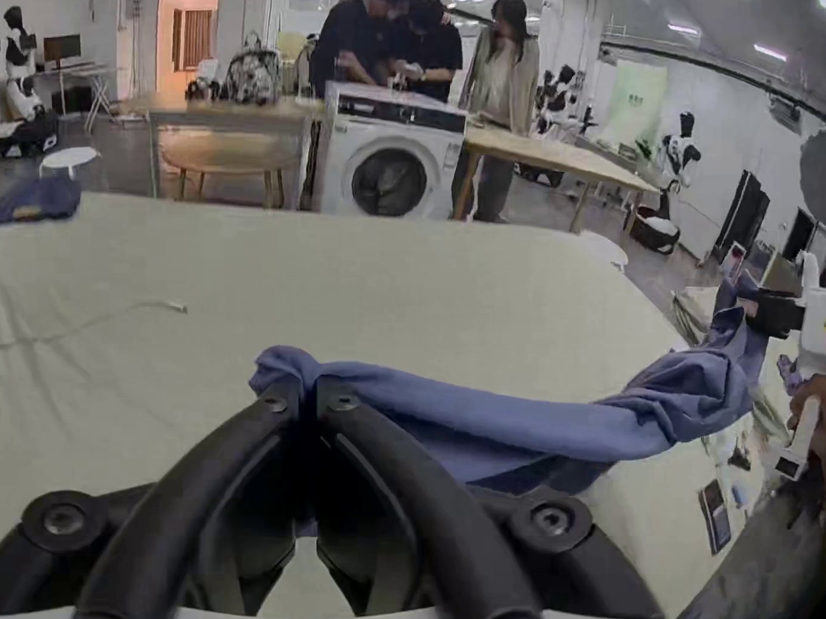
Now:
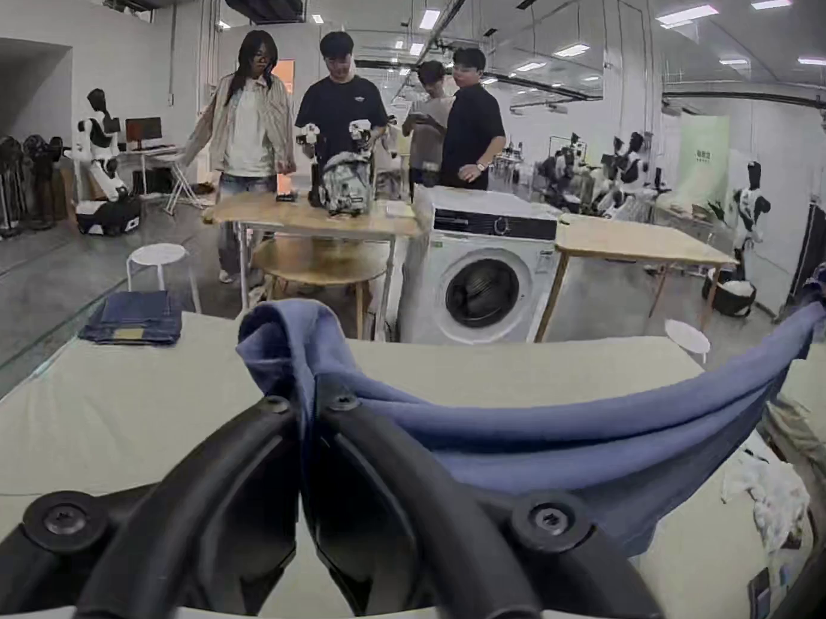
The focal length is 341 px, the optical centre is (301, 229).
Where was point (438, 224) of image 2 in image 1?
[342, 110]
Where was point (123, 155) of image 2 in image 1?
[40, 75]
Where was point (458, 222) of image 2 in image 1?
[363, 108]
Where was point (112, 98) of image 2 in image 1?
[30, 16]
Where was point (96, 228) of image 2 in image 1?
[14, 150]
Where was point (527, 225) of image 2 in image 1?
[434, 117]
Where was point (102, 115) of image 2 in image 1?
[18, 32]
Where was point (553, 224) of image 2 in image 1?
[461, 119]
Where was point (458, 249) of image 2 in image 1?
[363, 135]
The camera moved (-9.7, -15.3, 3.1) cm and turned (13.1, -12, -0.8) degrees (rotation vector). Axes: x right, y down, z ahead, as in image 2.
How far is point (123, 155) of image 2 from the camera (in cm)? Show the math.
In image 1: (40, 75)
Lens distortion: too large to triangulate
Depth by eye ≈ 482.7 cm
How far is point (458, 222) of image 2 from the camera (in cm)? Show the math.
In image 1: (363, 108)
Lens distortion: too large to triangulate
Depth by eye ≈ 126.8 cm
